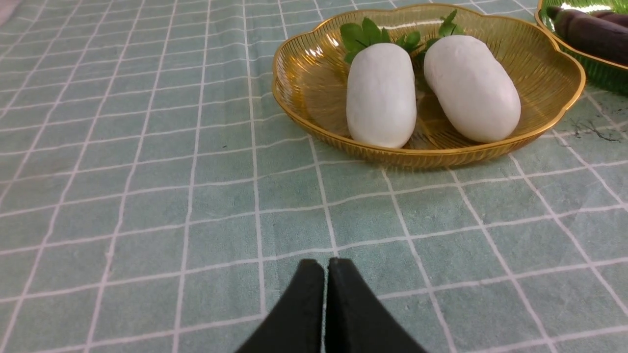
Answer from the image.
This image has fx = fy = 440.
Operator: Pick the farther one: the spot at <124, 28> or the spot at <218, 209>.
(A) the spot at <124, 28>
(B) the spot at <218, 209>
Robot: (A) the spot at <124, 28>
Operator: Pick the farther one: the spot at <565, 156> or the spot at <145, 129>.
(A) the spot at <565, 156>
(B) the spot at <145, 129>
Robot: (B) the spot at <145, 129>
Operator: Pick the farther one: the spot at <174, 184> or the spot at <445, 286>.
(A) the spot at <174, 184>
(B) the spot at <445, 286>
Robot: (A) the spot at <174, 184>
Operator: I'm wondering how far the spot at <145, 129> is from the spot at <174, 184>.
(A) 51 cm
(B) 9 cm
(C) 29 cm
(D) 16 cm
Robot: (B) 9 cm
Operator: Would the spot at <292, 63> be more than 19 cm from the camera in this shot?
(A) No
(B) Yes
Robot: (B) Yes
Operator: Judging from the image, how far is the spot at <124, 28> from the spot at <218, 209>?
(A) 59 cm
(B) 38 cm
Robot: (B) 38 cm
